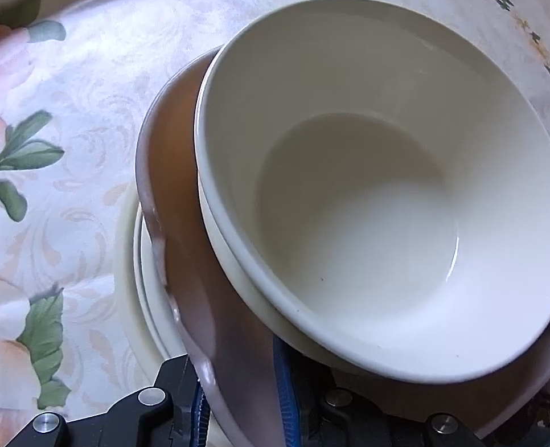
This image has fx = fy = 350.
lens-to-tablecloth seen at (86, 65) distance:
7.8 inches
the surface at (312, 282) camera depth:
4.3 inches
